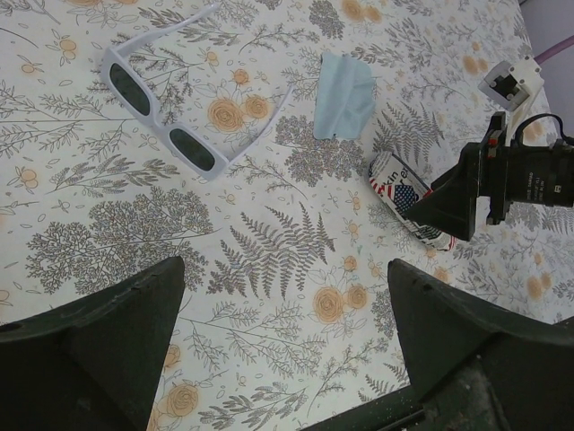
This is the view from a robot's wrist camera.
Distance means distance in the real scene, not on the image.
Let me check the distance from point (272,305) to point (129,307).

27.1 centimeters.

Which is at less depth: point (245,22) or point (28,34)?

Point (28,34).

Determine whether point (501,350) is positioned farther from the camera than point (272,305). Reply YES or NO.

NO.

If you measured from the camera, would point (129,307) or point (325,409) be closer?

Point (129,307).

What is the distance between the camera and point (134,206)?

32.0 centimeters.

